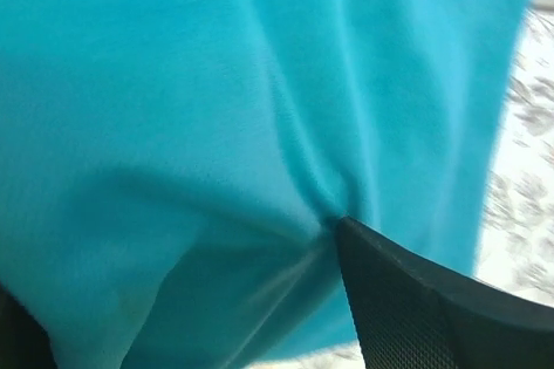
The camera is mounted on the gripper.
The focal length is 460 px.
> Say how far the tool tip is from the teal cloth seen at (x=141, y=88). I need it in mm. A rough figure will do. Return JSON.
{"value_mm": 51}
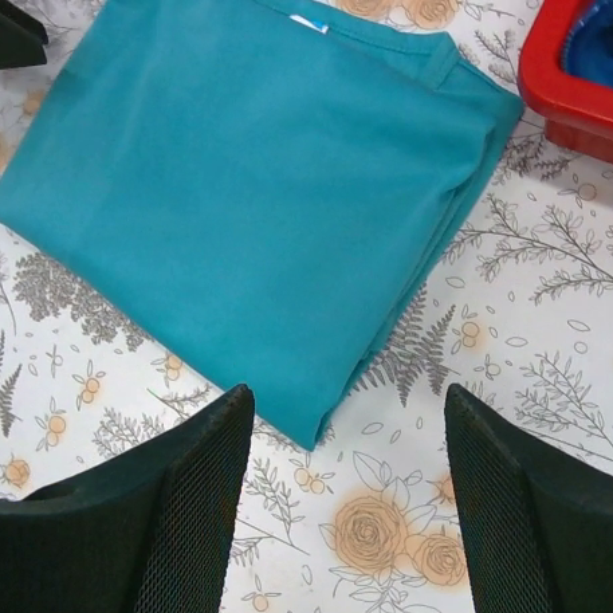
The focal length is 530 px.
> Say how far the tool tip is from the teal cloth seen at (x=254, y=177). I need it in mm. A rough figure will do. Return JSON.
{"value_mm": 183}
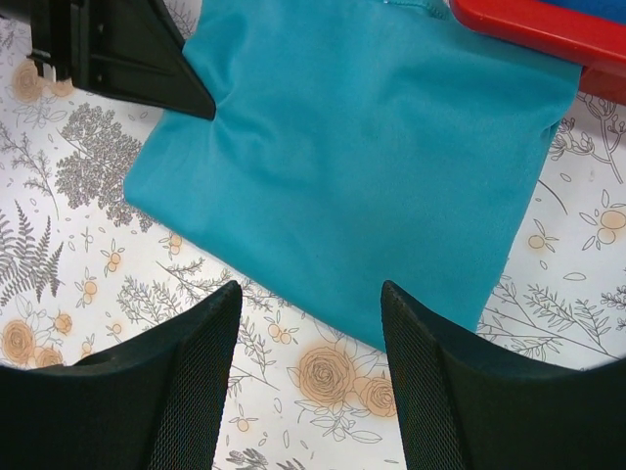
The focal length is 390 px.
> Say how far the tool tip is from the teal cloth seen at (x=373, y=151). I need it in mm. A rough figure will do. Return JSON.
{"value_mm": 113}
